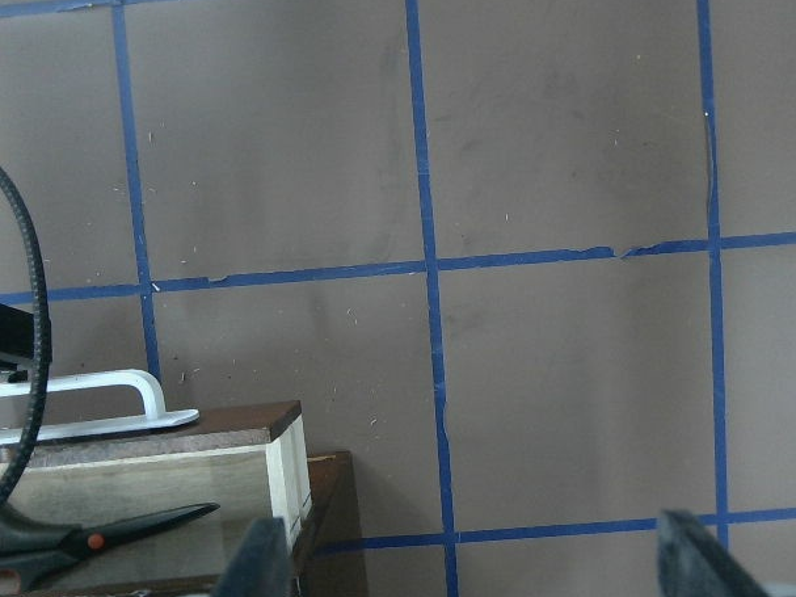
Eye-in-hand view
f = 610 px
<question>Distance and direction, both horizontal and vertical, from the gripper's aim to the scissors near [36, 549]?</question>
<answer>250mm left; 110mm down</answer>
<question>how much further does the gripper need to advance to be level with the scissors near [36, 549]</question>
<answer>about 197mm</answer>
